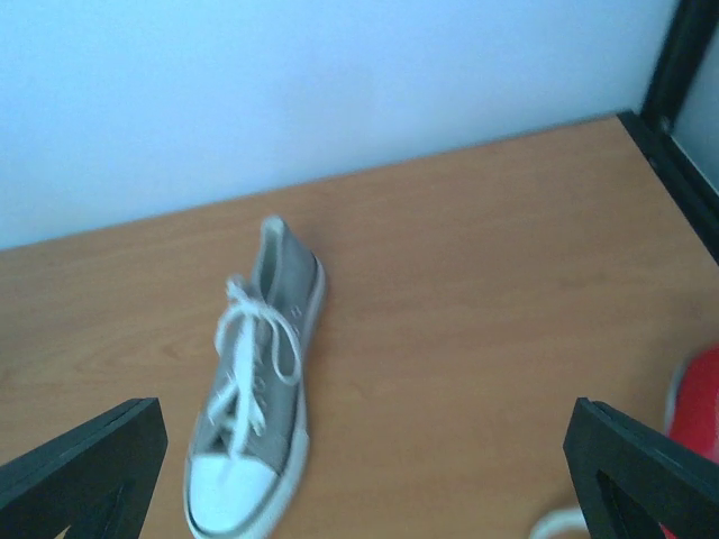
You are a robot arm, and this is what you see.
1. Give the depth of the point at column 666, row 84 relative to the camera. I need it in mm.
about 453 mm
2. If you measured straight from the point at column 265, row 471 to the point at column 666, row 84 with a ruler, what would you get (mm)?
about 529 mm
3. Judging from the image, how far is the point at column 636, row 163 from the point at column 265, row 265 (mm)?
about 375 mm
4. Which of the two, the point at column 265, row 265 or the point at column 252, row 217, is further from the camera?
the point at column 252, row 217
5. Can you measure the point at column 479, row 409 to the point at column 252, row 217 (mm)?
about 324 mm
